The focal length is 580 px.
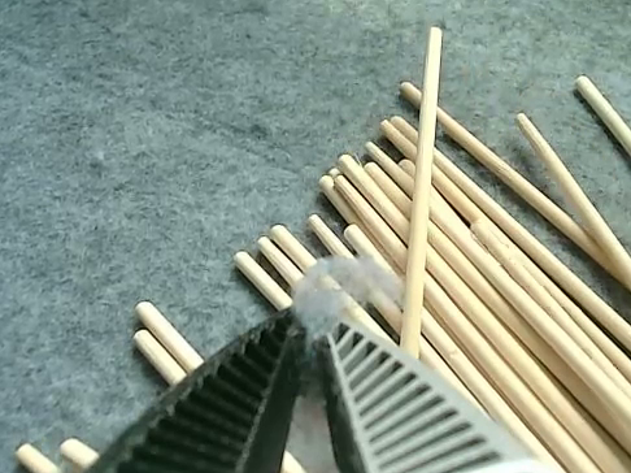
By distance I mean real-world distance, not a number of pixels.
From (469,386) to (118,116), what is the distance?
16.2cm

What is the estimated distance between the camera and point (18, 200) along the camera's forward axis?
0.212 metres

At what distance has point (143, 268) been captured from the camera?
0.648 feet

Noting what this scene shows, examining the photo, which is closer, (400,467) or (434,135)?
(400,467)

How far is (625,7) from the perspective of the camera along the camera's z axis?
0.258 meters

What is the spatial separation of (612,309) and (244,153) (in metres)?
0.137

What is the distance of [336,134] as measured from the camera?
8.81 inches

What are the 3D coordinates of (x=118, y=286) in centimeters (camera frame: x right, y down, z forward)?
(-6.4, 1.6, 19.4)

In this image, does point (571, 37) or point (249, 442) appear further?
point (571, 37)

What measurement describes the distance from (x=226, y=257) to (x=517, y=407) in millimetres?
102

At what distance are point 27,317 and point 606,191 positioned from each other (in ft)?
0.660

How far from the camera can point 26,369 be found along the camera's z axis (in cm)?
18.2

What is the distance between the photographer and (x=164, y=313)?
18.9cm

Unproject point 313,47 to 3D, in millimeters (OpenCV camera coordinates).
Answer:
(-1, -80, 247)

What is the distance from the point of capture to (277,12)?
0.258m

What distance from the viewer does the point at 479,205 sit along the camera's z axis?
201mm

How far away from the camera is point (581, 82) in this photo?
23.0 cm

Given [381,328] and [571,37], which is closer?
[381,328]

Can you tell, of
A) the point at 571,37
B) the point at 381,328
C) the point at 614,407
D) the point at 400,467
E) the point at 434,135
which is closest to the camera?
the point at 400,467

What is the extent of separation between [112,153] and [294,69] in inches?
3.12

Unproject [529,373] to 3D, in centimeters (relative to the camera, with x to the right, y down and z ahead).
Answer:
(6.2, 4.0, 17.0)

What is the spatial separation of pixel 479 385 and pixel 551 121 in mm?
113

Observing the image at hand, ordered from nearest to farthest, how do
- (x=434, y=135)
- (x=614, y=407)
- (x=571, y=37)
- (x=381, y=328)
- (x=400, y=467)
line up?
(x=400, y=467), (x=614, y=407), (x=381, y=328), (x=434, y=135), (x=571, y=37)
